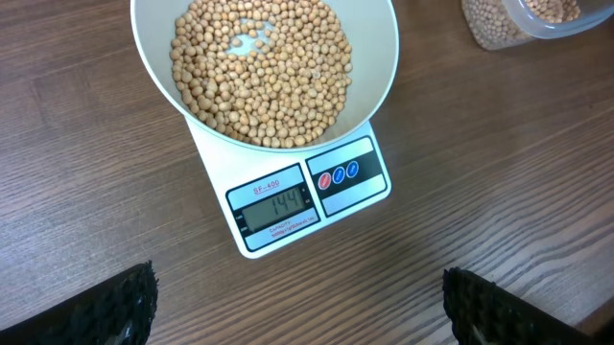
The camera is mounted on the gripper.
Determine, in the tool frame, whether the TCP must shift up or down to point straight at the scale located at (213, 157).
down
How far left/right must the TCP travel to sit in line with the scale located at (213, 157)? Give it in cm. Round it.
left: 8
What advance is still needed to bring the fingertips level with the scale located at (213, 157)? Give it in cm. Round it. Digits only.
16
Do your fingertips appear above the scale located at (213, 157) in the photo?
no
